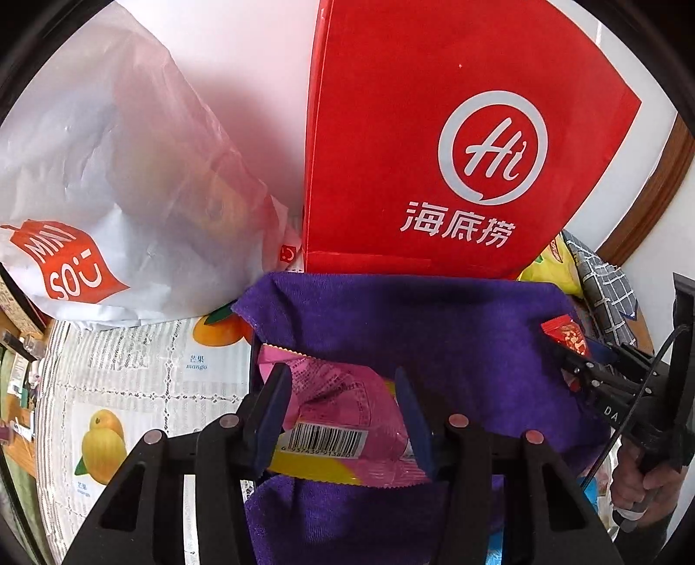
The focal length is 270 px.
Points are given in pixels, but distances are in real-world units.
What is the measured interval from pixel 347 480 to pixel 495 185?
19.4cm

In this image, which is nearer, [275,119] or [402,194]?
[402,194]

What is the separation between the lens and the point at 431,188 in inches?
6.01

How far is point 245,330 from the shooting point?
0.204m

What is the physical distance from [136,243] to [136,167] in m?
0.040

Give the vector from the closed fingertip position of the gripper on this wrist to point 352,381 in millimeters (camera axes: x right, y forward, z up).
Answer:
(5, 1, -6)

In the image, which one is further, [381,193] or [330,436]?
[381,193]

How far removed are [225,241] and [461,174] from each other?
6.21 inches

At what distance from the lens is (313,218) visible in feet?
0.552

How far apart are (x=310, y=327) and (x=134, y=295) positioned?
0.135 meters

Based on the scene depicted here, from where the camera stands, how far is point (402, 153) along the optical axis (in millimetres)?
132

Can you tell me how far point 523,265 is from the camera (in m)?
0.219

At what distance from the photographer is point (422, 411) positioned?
7.8cm

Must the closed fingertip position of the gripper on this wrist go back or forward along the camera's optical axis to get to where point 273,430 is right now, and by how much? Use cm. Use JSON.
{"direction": "back", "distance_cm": 5.0}

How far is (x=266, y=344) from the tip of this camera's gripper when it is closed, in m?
0.066

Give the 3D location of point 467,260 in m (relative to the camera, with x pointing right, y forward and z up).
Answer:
(0.107, 0.210, 0.035)

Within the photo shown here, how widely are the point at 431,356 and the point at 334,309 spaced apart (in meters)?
0.091

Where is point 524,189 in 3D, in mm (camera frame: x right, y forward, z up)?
(131, 147, 81)

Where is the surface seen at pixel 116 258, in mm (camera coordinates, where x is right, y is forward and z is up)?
(-122, 104, 23)

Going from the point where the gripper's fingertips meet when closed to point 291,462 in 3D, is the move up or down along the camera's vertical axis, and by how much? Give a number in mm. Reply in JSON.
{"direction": "down", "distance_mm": 35}

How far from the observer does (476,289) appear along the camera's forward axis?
0.749 ft

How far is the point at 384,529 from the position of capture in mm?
130

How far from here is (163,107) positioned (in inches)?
3.29

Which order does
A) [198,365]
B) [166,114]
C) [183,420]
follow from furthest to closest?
[198,365] > [183,420] > [166,114]

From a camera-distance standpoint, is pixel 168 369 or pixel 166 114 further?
pixel 168 369

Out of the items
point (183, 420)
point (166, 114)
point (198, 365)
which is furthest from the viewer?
point (198, 365)

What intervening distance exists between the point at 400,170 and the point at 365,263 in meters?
0.083
